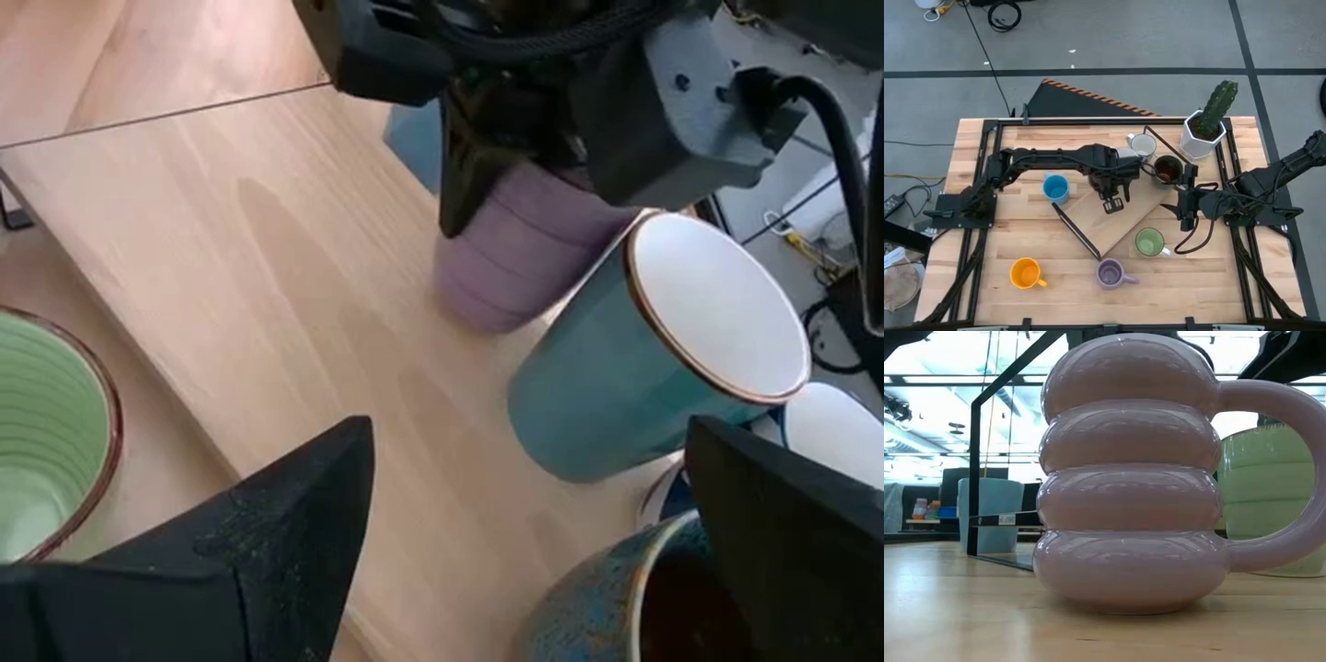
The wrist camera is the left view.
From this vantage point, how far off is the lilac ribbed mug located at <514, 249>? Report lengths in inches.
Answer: 10.8 in
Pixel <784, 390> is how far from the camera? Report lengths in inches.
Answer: 9.0 in
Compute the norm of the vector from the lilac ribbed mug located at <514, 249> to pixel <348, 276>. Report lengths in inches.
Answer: 3.9 in
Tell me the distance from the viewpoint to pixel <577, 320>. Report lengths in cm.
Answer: 26.2 cm
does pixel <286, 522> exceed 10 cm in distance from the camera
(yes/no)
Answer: no
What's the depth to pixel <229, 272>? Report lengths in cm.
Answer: 29.8 cm
